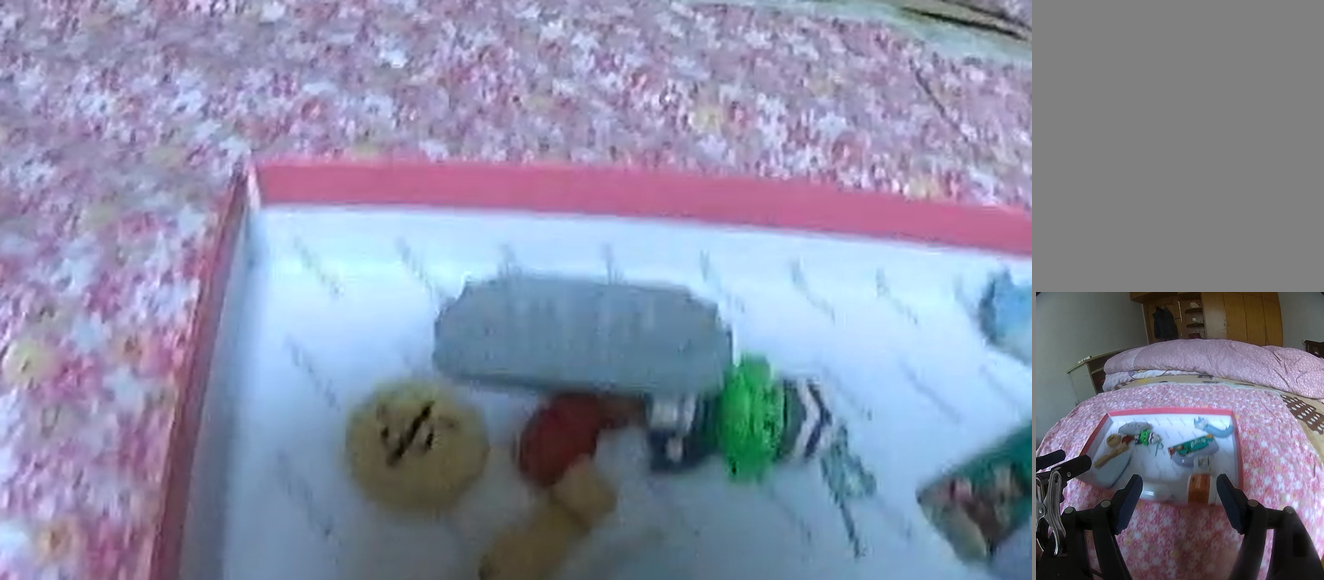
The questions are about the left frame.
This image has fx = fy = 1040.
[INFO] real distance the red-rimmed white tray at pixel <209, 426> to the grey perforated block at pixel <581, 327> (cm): 8.7
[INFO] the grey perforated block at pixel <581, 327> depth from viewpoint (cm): 23.8
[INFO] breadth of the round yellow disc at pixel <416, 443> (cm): 3.1
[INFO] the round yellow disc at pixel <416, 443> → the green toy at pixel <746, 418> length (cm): 7.3
